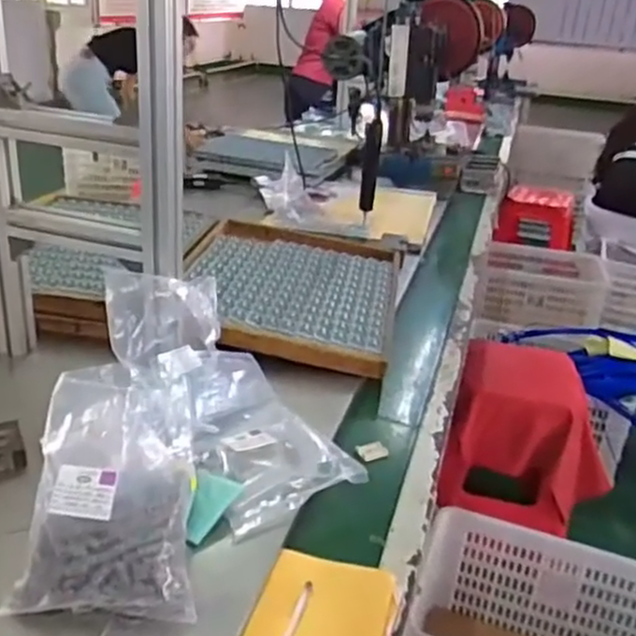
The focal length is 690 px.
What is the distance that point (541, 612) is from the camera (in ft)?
5.262

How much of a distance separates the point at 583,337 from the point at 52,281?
1.828 meters

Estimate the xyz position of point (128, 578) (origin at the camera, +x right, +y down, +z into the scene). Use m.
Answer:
(-0.175, 0.241, 0.645)

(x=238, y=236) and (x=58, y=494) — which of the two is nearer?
(x=58, y=494)

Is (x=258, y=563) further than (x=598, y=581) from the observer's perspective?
No

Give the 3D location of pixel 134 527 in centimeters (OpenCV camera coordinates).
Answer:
(-17.5, 20.0, 66.4)

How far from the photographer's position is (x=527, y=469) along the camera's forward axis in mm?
1728

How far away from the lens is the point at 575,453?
5.615ft

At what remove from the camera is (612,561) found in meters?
1.512

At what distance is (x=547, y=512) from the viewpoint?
1.759 m

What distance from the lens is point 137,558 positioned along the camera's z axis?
25.65 inches

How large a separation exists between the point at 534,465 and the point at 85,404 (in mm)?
1297

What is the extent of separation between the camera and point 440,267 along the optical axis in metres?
1.729

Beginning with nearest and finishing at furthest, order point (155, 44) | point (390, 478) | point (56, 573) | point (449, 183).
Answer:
point (56, 573) → point (155, 44) → point (390, 478) → point (449, 183)

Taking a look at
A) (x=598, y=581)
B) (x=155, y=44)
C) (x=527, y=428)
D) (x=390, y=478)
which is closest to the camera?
(x=155, y=44)

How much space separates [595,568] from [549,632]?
7.98 inches

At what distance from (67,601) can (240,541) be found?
0.611ft

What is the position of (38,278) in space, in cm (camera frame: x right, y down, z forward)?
(-49.0, -7.0, 120.0)

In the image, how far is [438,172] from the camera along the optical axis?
232.0cm

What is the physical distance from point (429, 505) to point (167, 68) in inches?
24.72

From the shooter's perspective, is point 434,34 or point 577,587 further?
point 434,34

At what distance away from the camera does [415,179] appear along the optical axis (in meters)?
2.360

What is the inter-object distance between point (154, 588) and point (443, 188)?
73.60 inches
